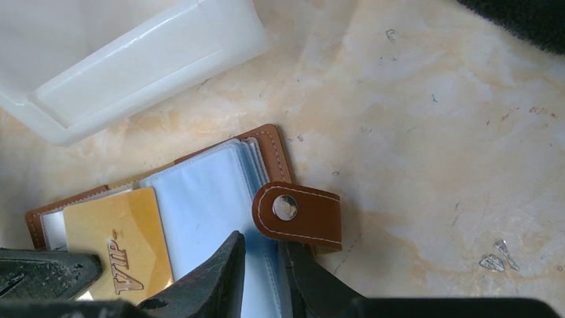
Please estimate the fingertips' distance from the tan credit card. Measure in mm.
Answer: 83
